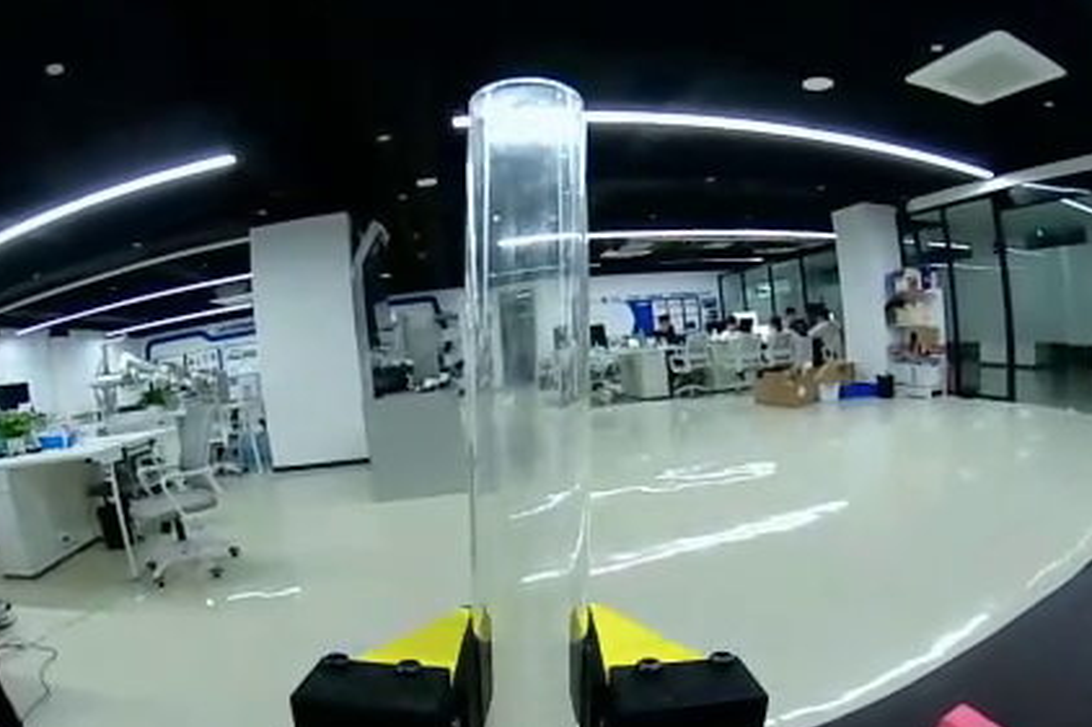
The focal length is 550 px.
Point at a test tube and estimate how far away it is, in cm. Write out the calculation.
Position in the image: (524, 239)
Edge pixels: (472, 517), (586, 517)
Size in the image = 586 - 472 = 114 px
True size ≈ 2.0 cm
Depth = focal length * true size / size in the image = 550 * 2.0 / 114 = 9.6 cm
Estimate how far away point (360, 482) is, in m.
4.282
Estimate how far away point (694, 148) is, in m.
4.457
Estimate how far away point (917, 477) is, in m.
3.003
